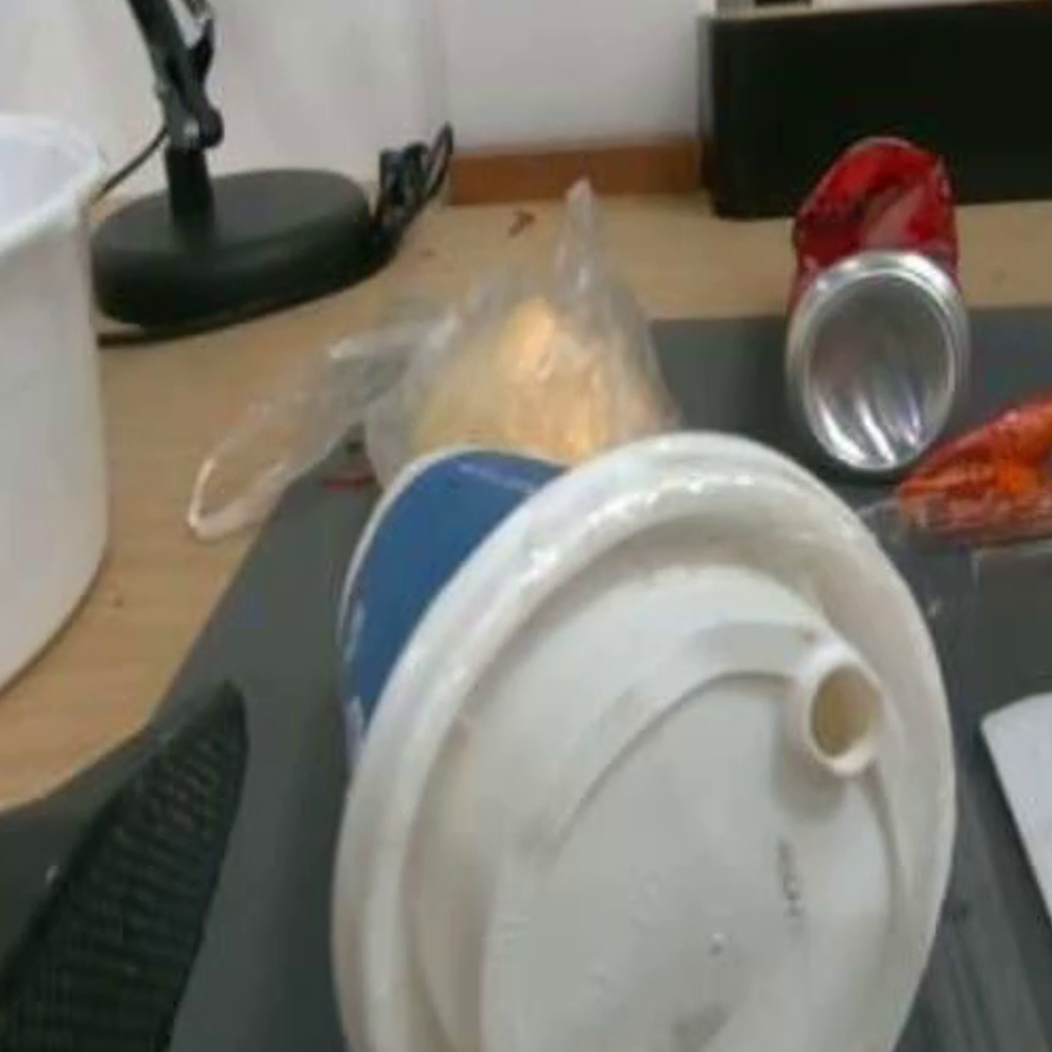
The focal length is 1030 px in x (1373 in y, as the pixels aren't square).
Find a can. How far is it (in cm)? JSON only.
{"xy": [879, 327], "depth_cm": 30.1}
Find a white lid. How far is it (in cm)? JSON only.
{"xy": [646, 835], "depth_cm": 12.4}
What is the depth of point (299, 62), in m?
0.643
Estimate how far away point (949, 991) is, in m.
0.179
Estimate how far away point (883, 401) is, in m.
0.307
